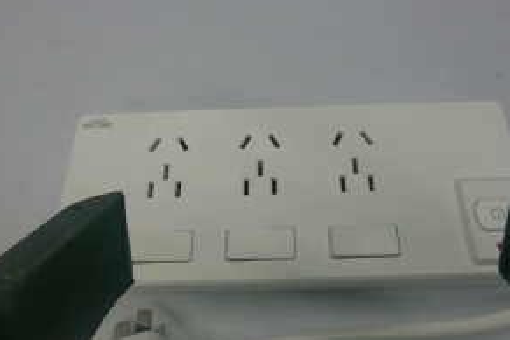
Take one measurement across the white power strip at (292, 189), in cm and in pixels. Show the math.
Physical size ≈ 8.5 cm
Edge pixels: (290, 109), (295, 286)
Size in pixels = √((295 − 290)² + (286 − 109)²) = 177 px
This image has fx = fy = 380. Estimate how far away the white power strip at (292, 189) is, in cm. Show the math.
Distance from the camera = focal length × physical size ÷ size in pixels = 380 × 8.5 ÷ 177 = 18.2 cm
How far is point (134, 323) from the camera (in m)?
0.174
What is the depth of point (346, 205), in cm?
16.9
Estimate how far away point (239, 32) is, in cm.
24.5
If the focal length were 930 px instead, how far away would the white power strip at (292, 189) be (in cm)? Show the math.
Distance from the camera = focal length × physical size ÷ size in pixels = 930 × 8.5 ÷ 177 = 44.7 cm
